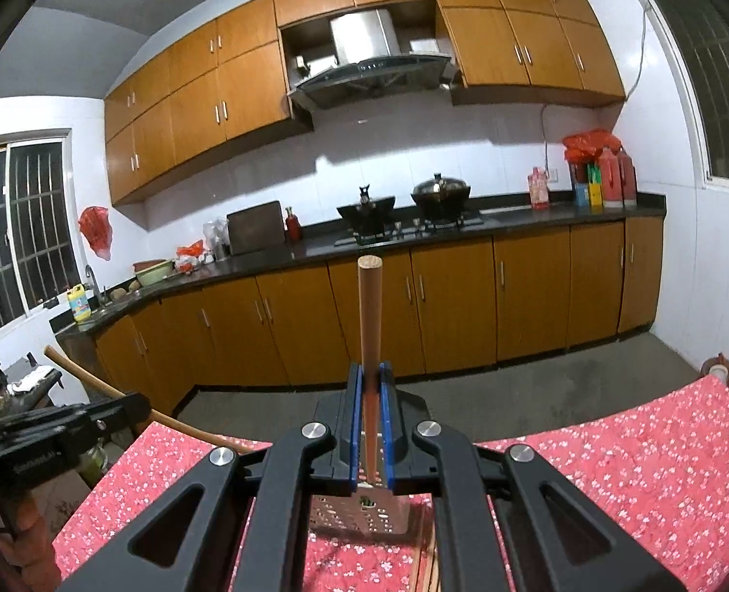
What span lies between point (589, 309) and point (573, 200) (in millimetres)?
782

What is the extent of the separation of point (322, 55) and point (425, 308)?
1.715 metres

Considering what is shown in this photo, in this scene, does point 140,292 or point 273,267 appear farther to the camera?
point 140,292

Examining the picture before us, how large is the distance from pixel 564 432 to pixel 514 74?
1619mm

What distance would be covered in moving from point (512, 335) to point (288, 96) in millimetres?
1699

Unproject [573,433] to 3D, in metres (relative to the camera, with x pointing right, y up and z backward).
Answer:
(0.311, -0.206, -0.332)

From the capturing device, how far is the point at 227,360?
1647 millimetres

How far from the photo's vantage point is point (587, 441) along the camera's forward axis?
307 mm

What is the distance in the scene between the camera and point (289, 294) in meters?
1.433

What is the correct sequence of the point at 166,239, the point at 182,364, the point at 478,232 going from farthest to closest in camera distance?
the point at 166,239 > the point at 182,364 > the point at 478,232

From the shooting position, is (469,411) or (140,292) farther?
(140,292)

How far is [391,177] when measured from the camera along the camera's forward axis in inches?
67.60

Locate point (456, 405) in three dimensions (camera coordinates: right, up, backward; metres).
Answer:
(0.430, -0.513, -1.298)

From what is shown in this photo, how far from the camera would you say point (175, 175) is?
5.492 ft

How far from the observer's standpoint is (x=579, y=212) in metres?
1.224

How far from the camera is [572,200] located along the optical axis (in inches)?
61.40

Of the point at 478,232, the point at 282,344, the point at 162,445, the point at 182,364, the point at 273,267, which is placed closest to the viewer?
the point at 162,445

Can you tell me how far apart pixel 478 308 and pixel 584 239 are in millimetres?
652

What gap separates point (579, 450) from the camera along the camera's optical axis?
11.80 inches

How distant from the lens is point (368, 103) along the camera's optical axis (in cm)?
158.0

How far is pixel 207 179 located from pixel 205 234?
16.59 inches

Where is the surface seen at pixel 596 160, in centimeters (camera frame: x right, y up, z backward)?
(137.6, 81.0, -124.7)

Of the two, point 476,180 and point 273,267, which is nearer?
point 273,267
